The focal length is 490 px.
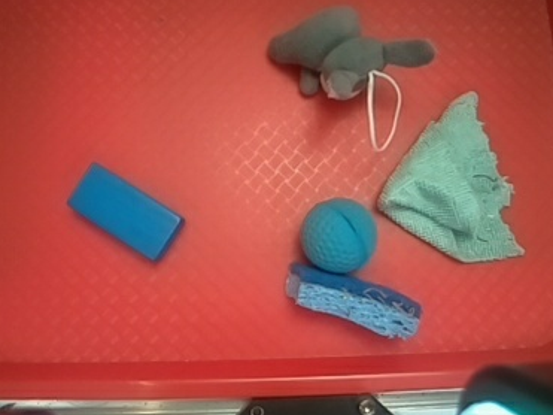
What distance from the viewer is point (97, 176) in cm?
27.3

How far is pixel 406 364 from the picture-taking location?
10.42 inches

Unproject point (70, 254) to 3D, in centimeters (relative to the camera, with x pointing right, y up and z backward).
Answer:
(-11.8, -2.7, -27.9)

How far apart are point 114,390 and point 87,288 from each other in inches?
2.33

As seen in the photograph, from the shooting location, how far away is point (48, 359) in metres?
0.271

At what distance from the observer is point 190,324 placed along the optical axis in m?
0.274

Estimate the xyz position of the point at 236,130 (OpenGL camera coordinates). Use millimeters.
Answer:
(-23, 45, -289)

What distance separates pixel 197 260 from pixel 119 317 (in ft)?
0.179

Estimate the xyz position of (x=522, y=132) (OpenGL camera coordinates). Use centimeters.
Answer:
(14.6, 4.5, -29.1)

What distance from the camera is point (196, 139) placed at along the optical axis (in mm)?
288

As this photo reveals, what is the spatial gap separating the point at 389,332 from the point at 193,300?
4.32 inches

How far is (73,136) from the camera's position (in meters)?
0.288

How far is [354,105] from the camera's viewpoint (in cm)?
29.2

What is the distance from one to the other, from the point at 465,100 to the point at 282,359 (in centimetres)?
18.1

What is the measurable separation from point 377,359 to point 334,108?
146mm

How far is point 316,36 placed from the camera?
10.76 inches

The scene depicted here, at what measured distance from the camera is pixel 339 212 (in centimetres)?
25.2
